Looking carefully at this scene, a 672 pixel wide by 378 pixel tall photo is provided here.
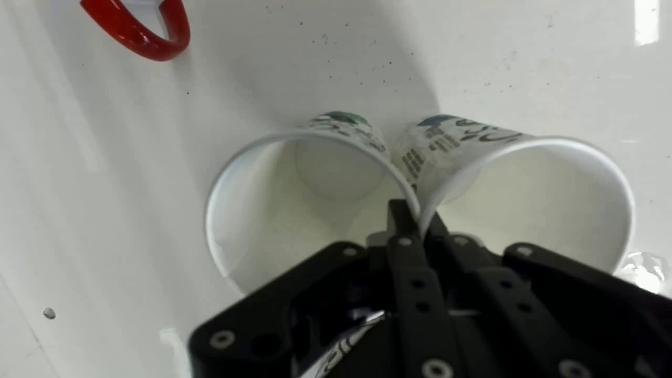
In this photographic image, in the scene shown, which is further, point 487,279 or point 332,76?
point 332,76

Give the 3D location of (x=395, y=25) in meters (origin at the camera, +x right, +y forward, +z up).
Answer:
(0.038, 0.260, 0.111)

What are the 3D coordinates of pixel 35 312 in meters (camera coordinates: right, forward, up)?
(-0.316, 0.401, -0.127)

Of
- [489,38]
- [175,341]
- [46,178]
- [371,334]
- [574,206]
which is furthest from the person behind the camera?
[175,341]

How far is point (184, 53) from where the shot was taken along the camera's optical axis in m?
0.288

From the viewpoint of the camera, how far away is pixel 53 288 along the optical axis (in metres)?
0.386

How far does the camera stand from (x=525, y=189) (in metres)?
0.211

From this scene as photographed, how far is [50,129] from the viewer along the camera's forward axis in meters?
0.327

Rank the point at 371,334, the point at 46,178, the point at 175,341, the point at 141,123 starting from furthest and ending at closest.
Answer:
the point at 175,341 > the point at 46,178 > the point at 141,123 > the point at 371,334

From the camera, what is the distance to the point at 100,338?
1.309 ft

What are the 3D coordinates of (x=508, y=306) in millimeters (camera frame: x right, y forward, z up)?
(39, 89, -27)

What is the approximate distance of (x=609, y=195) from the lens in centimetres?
16.1

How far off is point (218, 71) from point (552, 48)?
0.231 metres

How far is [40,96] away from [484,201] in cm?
35.6

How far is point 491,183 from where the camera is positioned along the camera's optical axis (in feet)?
0.788

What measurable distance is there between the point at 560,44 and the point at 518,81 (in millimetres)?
32

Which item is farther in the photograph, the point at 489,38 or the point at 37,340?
the point at 37,340

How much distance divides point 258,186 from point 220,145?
11.4cm

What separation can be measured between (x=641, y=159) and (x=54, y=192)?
1.549 feet

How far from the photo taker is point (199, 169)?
318mm

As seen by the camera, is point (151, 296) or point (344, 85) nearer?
point (344, 85)

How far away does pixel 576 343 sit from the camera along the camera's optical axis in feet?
0.249

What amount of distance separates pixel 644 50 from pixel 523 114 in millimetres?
78
